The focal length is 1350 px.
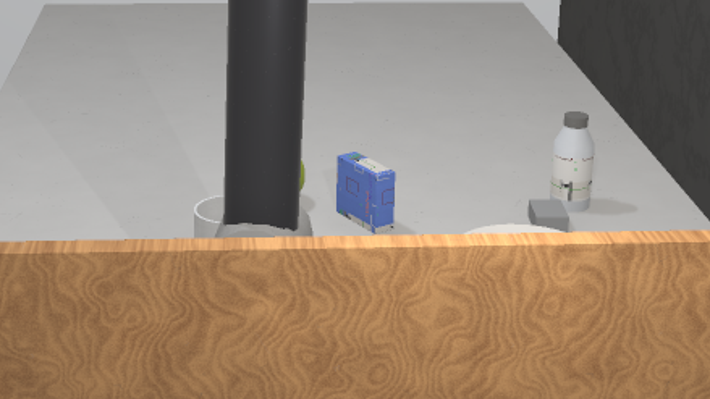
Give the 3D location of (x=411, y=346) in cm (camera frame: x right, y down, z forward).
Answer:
(3.9, 10.2, 94.0)

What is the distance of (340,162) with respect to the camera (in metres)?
1.66

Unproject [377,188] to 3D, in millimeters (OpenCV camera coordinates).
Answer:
(27, -14, 1606)

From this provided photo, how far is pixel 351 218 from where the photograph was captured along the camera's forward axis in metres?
1.66

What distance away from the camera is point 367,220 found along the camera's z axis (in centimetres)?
163.4

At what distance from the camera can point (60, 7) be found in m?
2.61

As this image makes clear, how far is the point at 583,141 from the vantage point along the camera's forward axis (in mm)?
1676

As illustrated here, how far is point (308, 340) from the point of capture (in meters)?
0.93

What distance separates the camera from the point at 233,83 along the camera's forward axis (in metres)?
1.22

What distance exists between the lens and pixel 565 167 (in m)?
1.69

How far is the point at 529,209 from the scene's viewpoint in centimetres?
167.9
